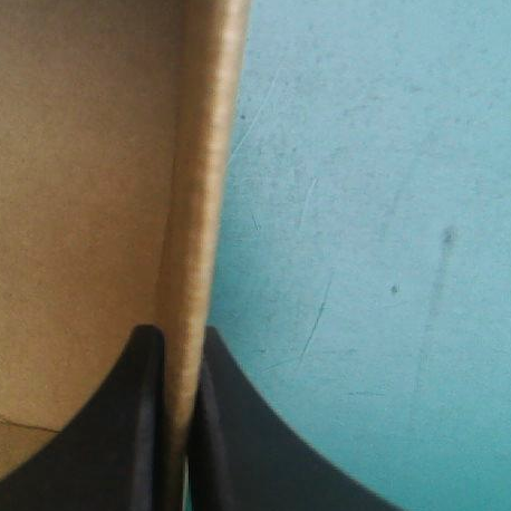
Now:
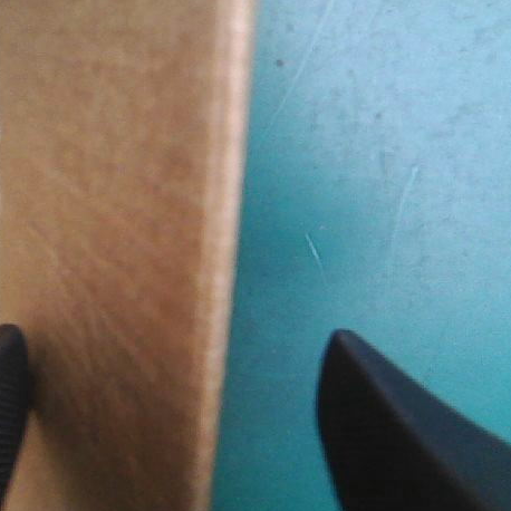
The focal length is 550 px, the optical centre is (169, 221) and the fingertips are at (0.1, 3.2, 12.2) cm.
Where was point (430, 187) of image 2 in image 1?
[322, 191]
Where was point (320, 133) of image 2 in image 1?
[263, 156]
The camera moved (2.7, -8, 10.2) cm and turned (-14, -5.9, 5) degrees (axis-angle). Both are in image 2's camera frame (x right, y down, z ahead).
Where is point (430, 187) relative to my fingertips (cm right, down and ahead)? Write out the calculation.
Same point in image 1: (322, 191)
Lens distortion: small
With the camera's turn undone = (322, 191) rotated by (14, 5.9, -5) degrees = (385, 31)
Disparity in y = 31 - 187 = -156 px
Pixels from centre = 31 - 221 = -190 px
Depth = (focal length * move down - pixels from centre * move ahead) / disparity = (550 * (-8) - (-190) * 10.2) / (-156) = (-4400 - (-1938)) / (-156) = -2462 / (-156) = 15.8 cm
Right of the camera = (x - centre x) * depth / focal length = (430 - 169) * 15.8 / 550 = 7.5 cm
Down from the camera = (y - centre y) * depth / focal length = (187 - 221) * 15.8 / 550 = -1.0 cm
From the fingertips = (right, down, depth) - fingertips = (7.5, -1.0, 15.8) - (0.1, 3.2, 12.2) = (7.4, -4.2, 3.6) cm
If I closed now, would that point be between the fingertips? no
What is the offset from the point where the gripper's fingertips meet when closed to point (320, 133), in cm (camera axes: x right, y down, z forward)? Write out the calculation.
Same point in image 1: (263, 156)
Lens distortion: small
With the camera's turn undone = (263, 156) rotated by (14, 5.9, -5) degrees = (318, -2)
Disparity in y = -2 - 133 = -135 px
Pixels from centre = -2 - 221 = -223 px
Depth = (focal length * move down - pixels from centre * move ahead) / disparity = (550 * (-8) - (-223) * 10.2) / (-135) = (-4400 - (-2274.6)) / (-135) = -2125.4 / (-135) = 15.7 cm
Right of the camera = (x - centre x) * depth / focal length = (320 - 169) * 15.7 / 550 = 4.3 cm
Down from the camera = (y - centre y) * depth / focal length = (133 - 221) * 15.7 / 550 = -2.5 cm
From the fingertips = (right, down, depth) - fingertips = (4.3, -2.5, 15.7) - (0.1, 3.2, 12.2) = (4.2, -5.7, 3.5) cm
If I closed now, would that point be between the fingertips? no
